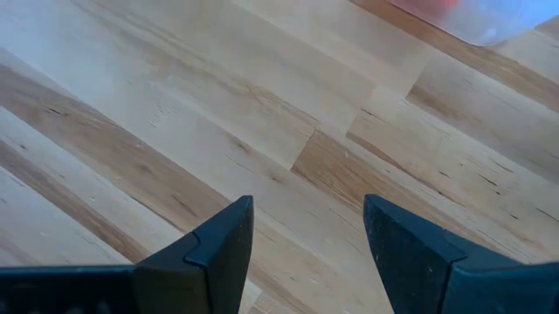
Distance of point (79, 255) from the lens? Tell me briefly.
The camera is 9.2 inches from point (79, 255).
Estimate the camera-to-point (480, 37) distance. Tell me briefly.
The camera is 7.8 inches from point (480, 37).
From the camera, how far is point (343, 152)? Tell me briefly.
It's roughly 8.4 inches from the lens.
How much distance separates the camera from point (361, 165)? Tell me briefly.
Point (361, 165) sits about 8.3 inches away.
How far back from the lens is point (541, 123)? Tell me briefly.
The camera is 7.8 inches from point (541, 123).
